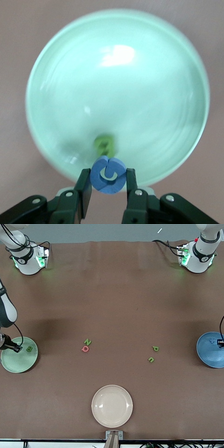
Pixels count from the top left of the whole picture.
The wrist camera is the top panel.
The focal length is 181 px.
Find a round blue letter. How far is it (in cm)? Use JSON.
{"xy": [108, 175], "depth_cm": 14.9}
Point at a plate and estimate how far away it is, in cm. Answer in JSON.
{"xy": [119, 93], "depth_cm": 21.4}
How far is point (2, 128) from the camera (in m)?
0.229
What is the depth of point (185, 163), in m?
0.243
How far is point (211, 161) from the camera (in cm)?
24.3
